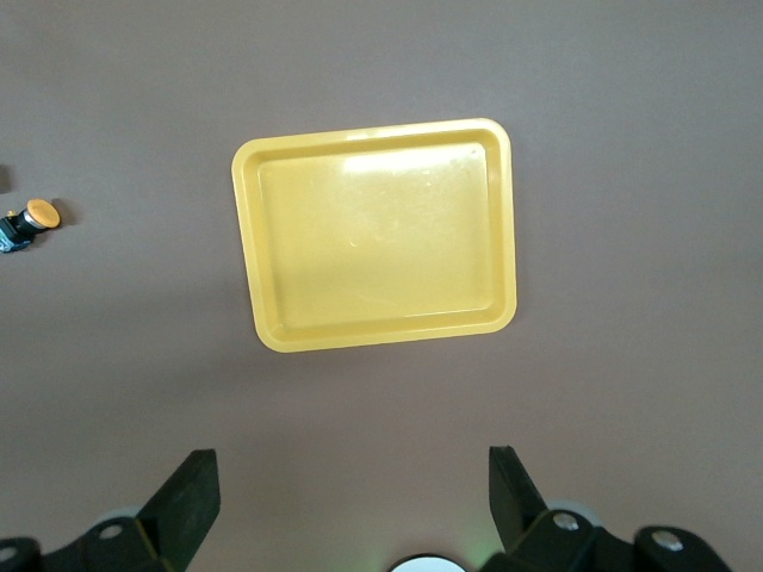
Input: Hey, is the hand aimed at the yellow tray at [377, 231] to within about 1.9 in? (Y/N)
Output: N
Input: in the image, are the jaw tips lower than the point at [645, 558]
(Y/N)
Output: N
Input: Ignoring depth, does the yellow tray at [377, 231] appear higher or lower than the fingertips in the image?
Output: higher
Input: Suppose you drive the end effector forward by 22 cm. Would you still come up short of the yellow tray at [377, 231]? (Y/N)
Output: Y
